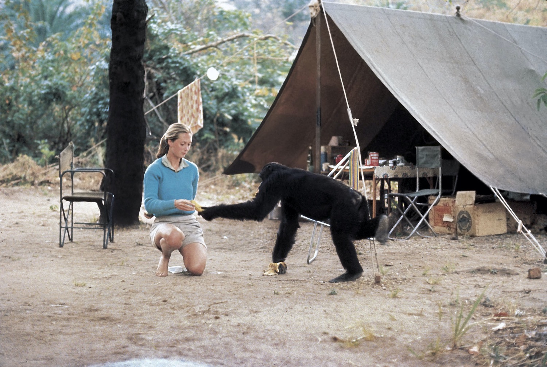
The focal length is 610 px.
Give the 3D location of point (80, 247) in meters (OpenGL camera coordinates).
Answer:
(-1.92, -0.63, -6.09)

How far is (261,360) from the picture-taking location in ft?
9.21

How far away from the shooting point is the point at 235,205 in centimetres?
436

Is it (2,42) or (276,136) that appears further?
(2,42)

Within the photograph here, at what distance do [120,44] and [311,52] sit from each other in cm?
227

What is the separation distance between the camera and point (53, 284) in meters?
4.39

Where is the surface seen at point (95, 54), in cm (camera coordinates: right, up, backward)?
(-576, 416, -1984)

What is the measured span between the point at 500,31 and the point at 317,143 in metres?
3.17

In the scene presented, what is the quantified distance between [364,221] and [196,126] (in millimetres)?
5449

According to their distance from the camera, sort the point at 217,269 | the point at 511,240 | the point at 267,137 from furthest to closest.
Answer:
the point at 267,137
the point at 511,240
the point at 217,269

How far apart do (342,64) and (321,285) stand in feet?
13.6

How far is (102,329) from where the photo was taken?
325 cm

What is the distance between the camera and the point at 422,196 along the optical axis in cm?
821

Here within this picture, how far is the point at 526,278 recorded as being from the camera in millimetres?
4715

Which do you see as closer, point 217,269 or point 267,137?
point 217,269

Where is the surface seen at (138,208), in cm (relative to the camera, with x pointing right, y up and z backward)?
(-162, -30, -734)

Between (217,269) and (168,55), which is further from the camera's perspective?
(168,55)

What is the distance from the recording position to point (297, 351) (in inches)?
116

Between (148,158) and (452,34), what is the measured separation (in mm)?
7585

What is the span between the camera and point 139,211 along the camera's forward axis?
26.6 ft

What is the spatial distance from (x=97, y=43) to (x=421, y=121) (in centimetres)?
1048

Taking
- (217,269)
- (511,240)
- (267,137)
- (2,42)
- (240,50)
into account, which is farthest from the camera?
(2,42)

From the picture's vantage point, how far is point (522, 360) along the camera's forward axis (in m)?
2.81
